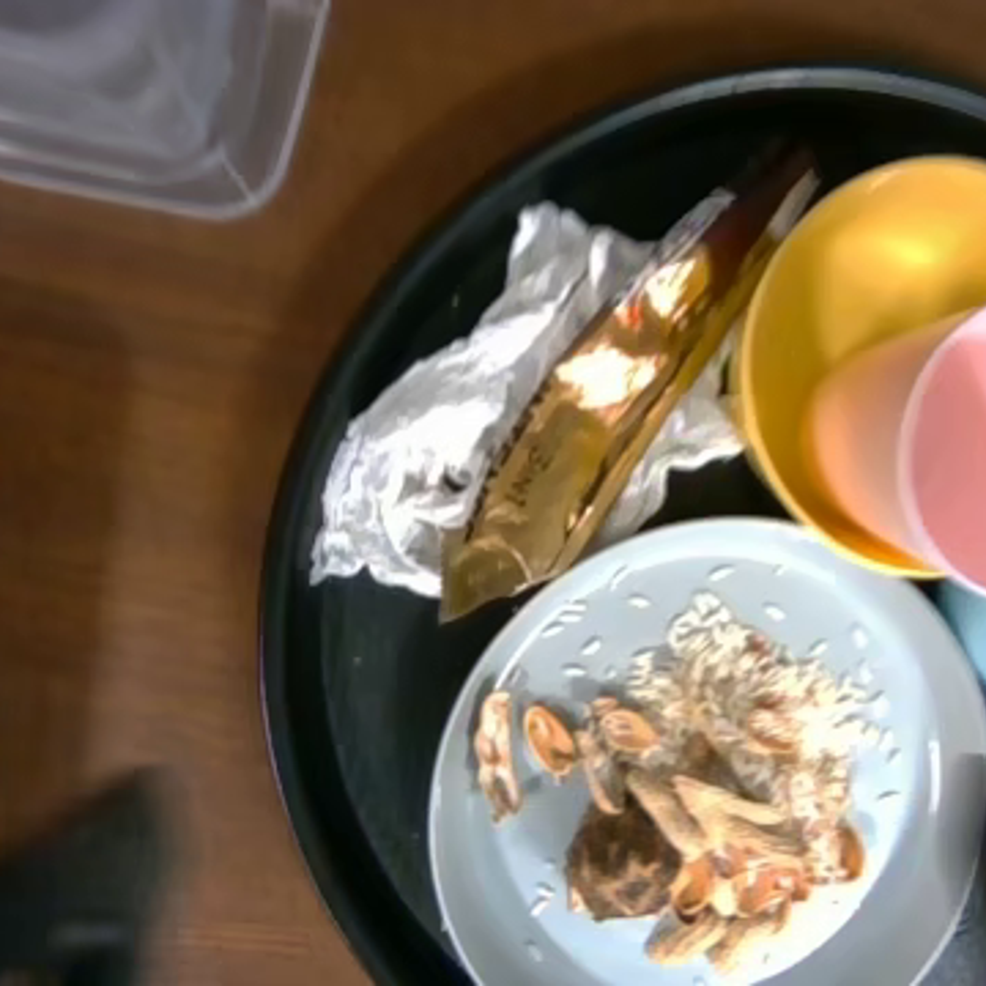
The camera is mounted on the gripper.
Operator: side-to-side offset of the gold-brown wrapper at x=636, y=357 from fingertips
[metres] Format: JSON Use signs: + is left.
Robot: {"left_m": -0.018}
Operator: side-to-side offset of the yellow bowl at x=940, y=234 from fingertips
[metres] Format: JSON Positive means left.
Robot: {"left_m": -0.117}
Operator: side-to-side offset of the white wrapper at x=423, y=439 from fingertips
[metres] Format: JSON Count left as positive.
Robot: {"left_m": 0.043}
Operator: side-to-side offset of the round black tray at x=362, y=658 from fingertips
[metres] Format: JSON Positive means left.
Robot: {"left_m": 0.066}
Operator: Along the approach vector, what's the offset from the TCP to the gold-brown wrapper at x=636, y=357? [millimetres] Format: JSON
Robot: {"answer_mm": 182}
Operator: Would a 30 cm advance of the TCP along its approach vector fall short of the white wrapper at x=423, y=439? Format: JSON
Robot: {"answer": false}
